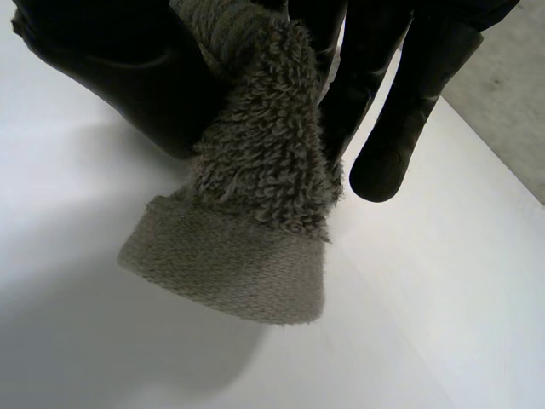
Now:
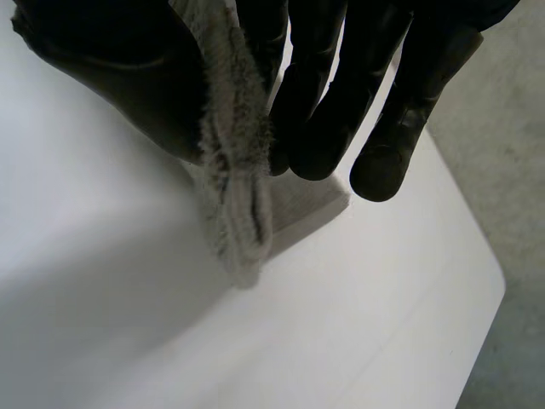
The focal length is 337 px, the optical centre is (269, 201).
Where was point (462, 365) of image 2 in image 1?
out of view
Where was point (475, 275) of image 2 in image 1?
out of view
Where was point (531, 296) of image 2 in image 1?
out of view
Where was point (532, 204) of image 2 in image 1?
out of view
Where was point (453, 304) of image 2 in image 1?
out of view
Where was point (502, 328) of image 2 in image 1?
out of view
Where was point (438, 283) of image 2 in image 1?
out of view
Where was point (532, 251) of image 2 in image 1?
out of view
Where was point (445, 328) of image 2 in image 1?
out of view
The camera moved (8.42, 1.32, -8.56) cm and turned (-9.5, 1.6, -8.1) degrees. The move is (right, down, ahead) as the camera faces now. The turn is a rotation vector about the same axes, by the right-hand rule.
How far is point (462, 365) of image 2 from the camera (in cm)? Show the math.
In image 1: out of view, so can't triangulate
Depth by eye ≈ 45.7 cm
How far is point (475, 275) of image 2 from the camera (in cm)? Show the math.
In image 1: out of view, so can't triangulate
Depth by eye ≈ 57.6 cm
